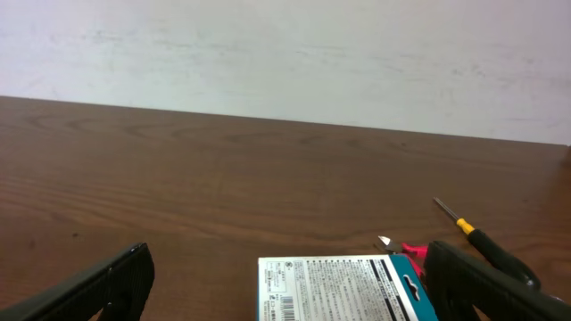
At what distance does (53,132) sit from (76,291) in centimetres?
59.1

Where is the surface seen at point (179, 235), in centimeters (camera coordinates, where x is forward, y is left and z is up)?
(32.6, 11.6, -8.6)

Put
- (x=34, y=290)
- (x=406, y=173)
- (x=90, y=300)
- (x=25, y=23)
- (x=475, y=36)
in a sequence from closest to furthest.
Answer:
(x=90, y=300), (x=34, y=290), (x=406, y=173), (x=475, y=36), (x=25, y=23)

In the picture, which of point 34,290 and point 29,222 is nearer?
point 34,290

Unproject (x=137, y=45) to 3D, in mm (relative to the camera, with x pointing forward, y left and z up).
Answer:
(551, 278, 217)

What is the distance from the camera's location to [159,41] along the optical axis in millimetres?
543

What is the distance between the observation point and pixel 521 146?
0.585m

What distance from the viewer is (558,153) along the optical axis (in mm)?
567

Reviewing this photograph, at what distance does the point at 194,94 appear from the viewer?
595 mm

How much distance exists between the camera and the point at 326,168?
467mm

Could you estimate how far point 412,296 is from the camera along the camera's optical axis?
0.826 feet

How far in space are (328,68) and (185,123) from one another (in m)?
0.303

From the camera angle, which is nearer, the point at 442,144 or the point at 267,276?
the point at 267,276

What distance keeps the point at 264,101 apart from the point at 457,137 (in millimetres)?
409

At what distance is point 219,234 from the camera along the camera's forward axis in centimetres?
33.1

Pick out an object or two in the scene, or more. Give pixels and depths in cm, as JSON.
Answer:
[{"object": "box", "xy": [343, 287], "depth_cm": 25.6}, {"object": "screwdriver", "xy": [486, 241], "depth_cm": 32.6}, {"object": "white wall", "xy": [285, 53], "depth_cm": 54.1}]

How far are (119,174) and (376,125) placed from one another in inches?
19.11

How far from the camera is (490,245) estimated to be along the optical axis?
0.319 metres
